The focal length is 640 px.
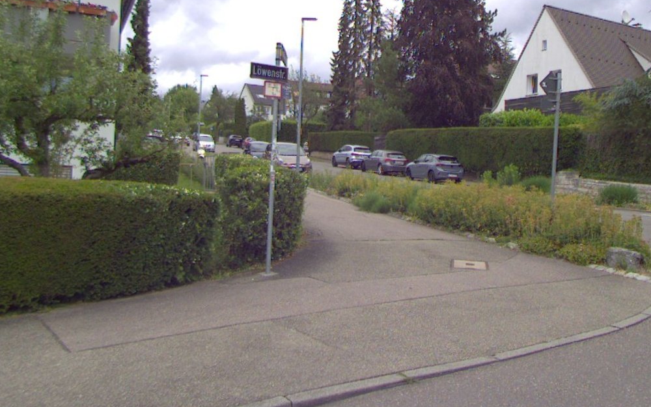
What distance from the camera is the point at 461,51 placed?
2160 inches

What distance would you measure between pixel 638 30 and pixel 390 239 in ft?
140

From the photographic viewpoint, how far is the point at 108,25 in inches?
778

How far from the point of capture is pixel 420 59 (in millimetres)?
53831

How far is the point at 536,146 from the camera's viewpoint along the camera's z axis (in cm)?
2909

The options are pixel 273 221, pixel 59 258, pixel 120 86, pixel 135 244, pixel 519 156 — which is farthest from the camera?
pixel 519 156

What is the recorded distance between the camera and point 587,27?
138 feet

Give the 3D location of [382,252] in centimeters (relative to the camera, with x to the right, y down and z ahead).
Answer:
(86, 69, 966)

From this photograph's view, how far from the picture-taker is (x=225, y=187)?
940 centimetres

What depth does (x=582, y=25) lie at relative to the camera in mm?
41953

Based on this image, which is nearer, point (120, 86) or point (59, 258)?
point (59, 258)

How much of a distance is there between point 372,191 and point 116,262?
10.8 metres

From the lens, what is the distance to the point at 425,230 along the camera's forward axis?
12.1m

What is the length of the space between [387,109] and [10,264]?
49456 millimetres

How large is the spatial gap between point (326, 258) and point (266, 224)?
0.95 metres

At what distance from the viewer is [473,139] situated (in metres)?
33.8

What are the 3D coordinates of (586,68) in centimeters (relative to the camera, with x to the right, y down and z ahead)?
(1610, -798, 3874)

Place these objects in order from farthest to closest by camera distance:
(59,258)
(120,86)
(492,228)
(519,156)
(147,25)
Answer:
(147,25) → (519,156) → (492,228) → (120,86) → (59,258)

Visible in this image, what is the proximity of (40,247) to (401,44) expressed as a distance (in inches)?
2055

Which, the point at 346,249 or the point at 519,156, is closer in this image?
the point at 346,249

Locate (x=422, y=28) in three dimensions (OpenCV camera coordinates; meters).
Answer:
(8.26, -14.30, 53.63)

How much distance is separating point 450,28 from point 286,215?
161ft
